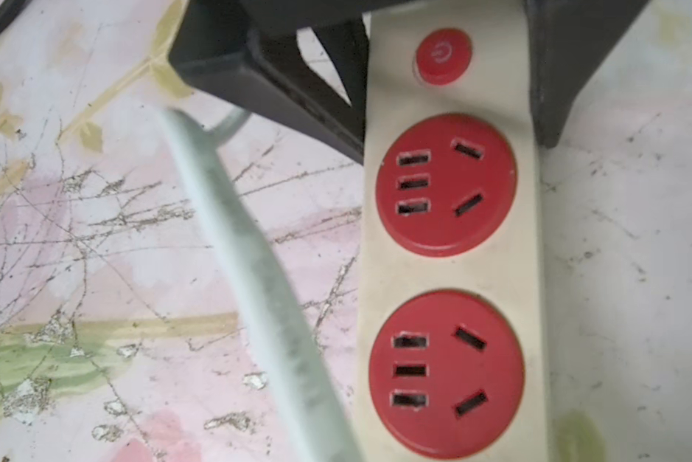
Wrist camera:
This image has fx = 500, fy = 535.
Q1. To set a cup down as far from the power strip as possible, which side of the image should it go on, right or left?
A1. left

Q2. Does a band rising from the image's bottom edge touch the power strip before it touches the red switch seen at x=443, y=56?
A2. yes

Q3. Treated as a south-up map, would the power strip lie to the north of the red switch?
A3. yes

